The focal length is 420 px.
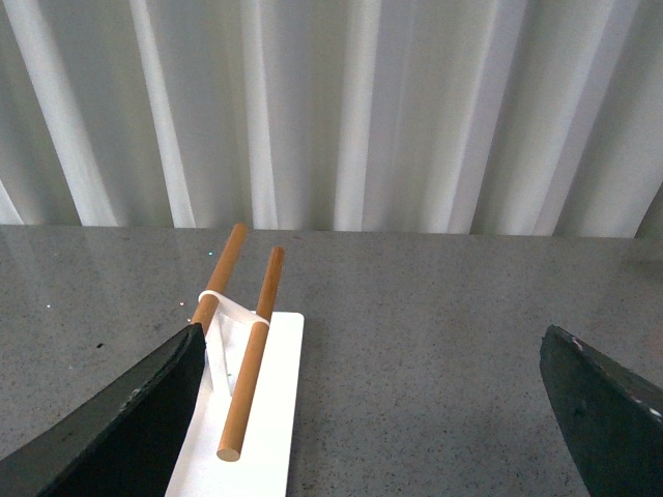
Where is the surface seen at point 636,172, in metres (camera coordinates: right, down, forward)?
(0.502, -0.136, 0.672)

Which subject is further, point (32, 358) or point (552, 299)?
point (552, 299)

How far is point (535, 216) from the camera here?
0.708 m

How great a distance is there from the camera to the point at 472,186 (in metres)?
0.679

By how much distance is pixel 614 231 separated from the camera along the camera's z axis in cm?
73.9

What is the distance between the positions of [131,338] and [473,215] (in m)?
0.573

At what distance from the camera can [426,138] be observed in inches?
25.78

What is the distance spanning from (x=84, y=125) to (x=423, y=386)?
23.47 inches

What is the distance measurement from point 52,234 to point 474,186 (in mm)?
703

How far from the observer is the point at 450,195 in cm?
67.8

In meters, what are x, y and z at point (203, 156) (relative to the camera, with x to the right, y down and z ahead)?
(-0.201, -0.155, 0.651)

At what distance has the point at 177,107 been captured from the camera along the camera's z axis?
1.934ft

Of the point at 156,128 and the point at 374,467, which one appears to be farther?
the point at 156,128

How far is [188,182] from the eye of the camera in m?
0.654

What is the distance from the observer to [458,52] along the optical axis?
1.886 ft

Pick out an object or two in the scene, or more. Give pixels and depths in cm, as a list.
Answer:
- rack (260,415): 39.4 cm
- desktop (435,331): 50.8 cm

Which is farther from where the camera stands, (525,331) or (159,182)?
(159,182)

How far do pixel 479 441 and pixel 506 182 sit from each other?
0.464 meters
